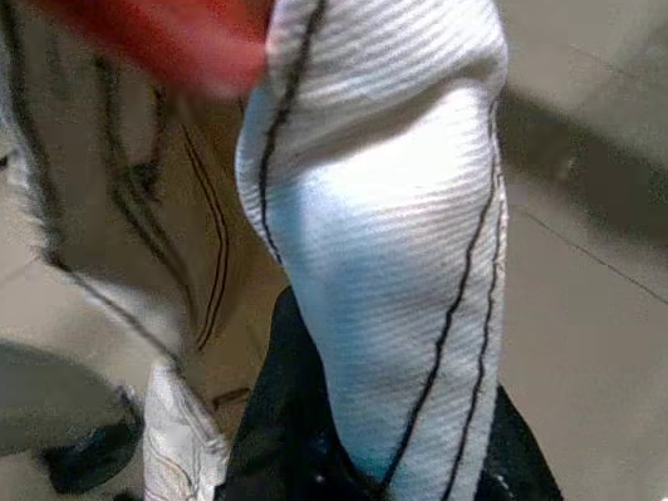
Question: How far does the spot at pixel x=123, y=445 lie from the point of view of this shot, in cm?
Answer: From the viewpoint of this photo, the spot at pixel x=123, y=445 is 48.5 cm away.

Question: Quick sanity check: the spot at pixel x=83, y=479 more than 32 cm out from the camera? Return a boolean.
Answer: true

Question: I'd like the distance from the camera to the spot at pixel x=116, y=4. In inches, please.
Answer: The camera is separated from the spot at pixel x=116, y=4 by 3.6 in.

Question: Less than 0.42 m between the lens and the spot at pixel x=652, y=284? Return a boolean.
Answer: false

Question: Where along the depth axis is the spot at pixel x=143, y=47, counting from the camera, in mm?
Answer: Looking through the camera, the spot at pixel x=143, y=47 is about 83 mm away.

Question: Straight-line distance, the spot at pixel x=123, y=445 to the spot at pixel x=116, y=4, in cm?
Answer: In the real scene, the spot at pixel x=123, y=445 and the spot at pixel x=116, y=4 are separated by 49.2 cm, point to point.

